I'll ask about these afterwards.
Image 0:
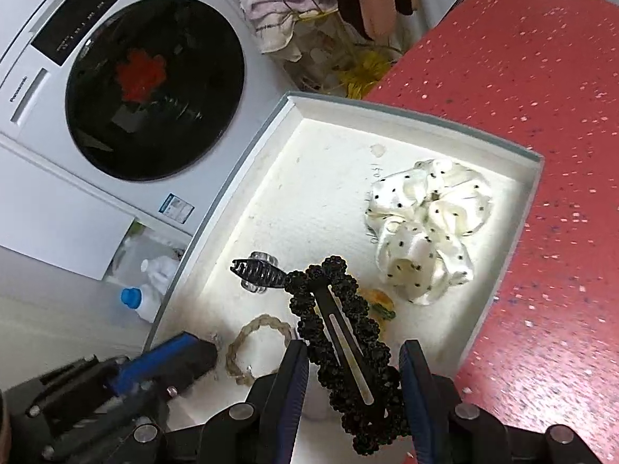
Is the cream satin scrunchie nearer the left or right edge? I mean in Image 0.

Right

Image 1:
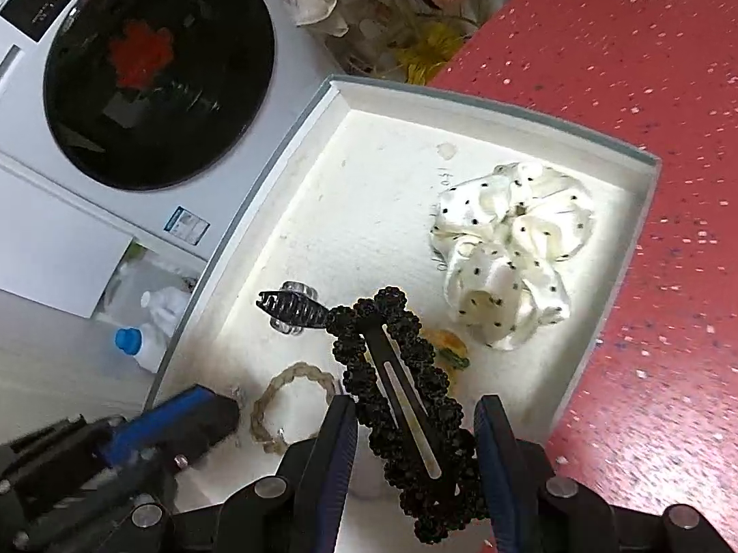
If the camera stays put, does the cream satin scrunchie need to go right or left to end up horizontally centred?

Left

